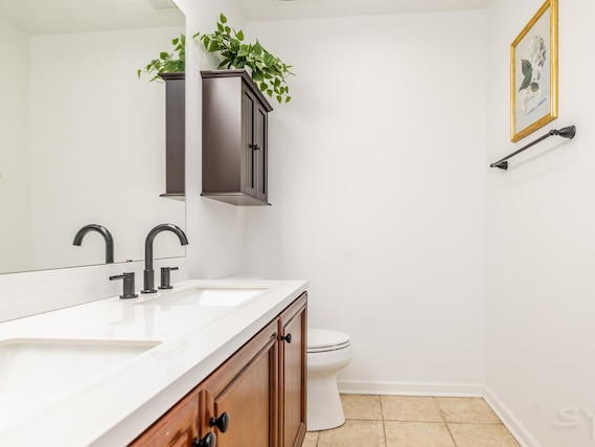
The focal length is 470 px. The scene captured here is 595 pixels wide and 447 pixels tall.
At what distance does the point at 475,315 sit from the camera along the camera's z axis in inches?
117

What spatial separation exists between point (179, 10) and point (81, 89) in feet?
2.89

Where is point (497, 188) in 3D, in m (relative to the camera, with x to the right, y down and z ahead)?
(1.14, -0.20, 2.72)

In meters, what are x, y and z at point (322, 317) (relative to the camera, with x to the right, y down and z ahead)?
(0.16, 0.61, 3.06)

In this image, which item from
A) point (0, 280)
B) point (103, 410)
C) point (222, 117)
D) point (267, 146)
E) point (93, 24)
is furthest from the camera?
point (267, 146)

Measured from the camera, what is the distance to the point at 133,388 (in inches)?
24.3

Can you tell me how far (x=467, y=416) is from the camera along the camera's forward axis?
2.65 metres

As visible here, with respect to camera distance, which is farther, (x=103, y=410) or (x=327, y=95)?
(x=327, y=95)

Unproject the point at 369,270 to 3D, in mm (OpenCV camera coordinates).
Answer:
(461, 301, 3025)

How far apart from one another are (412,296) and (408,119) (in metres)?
1.12

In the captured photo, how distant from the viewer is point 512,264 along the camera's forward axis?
2.44 meters

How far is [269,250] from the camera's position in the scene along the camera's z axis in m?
3.10

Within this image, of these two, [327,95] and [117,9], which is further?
[327,95]

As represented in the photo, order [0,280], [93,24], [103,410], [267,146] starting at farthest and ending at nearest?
[267,146] > [93,24] > [0,280] > [103,410]

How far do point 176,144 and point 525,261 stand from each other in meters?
1.69

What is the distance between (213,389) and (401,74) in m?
2.62

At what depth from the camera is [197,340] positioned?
886 mm

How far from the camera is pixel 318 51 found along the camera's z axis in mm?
3081

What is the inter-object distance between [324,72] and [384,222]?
1.05 meters

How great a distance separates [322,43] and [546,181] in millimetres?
1715

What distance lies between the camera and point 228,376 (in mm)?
952

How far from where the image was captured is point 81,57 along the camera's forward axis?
4.33 ft

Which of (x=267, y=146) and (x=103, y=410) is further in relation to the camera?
(x=267, y=146)
